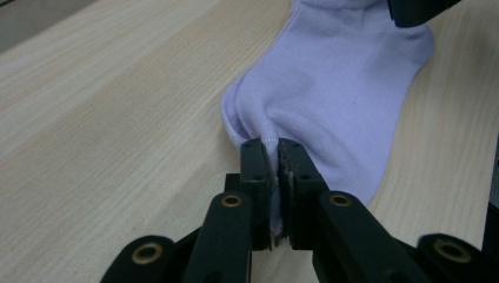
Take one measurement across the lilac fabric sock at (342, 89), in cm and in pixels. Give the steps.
Physical size ≈ 8.4 cm
Edge pixels: (261, 57), (398, 111)
Size in the image = √((398 - 261)² + (111 - 57)²) = 147 px
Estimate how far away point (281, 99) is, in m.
0.117
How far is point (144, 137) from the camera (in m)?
0.119
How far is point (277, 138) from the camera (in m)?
0.097
